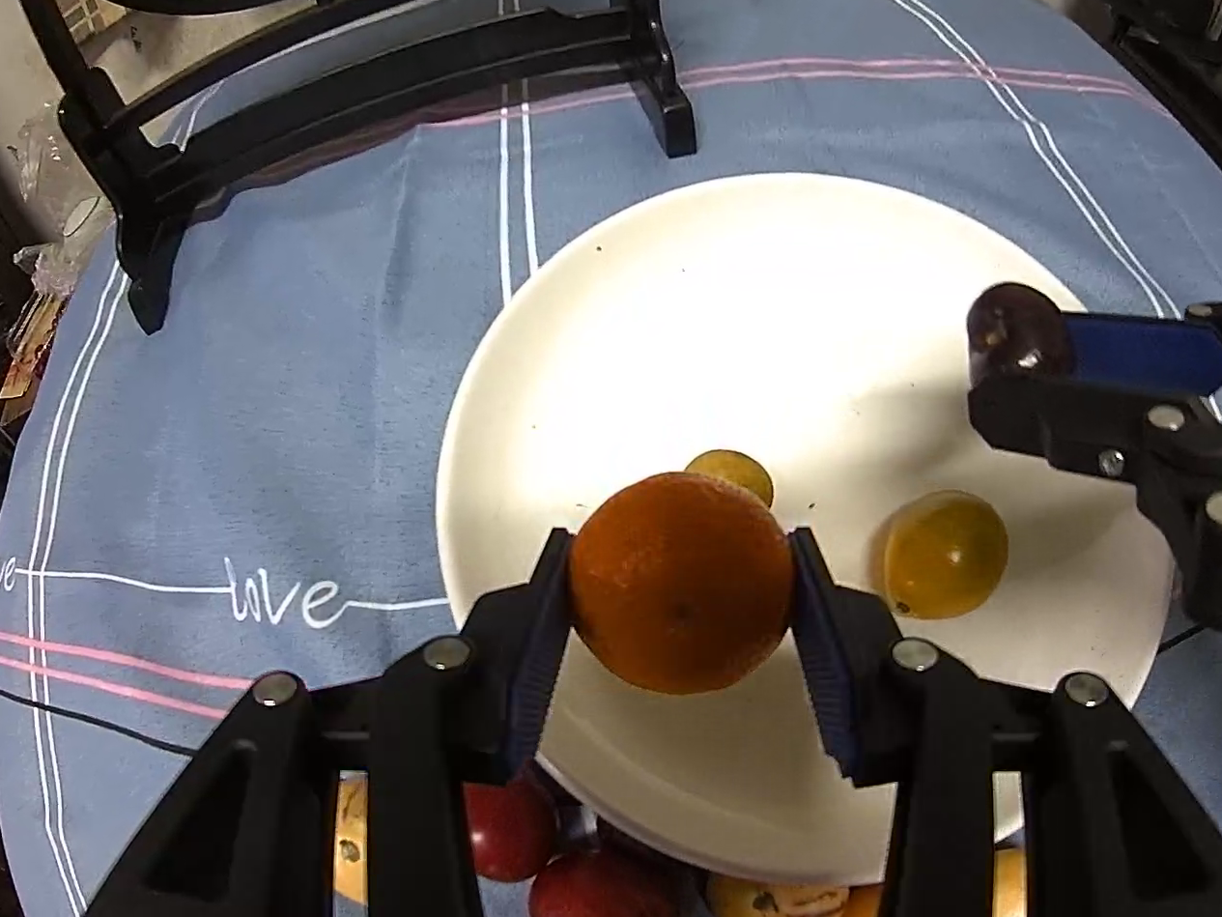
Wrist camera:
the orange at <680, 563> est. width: 4.0 centimeters.
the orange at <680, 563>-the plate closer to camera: The orange.
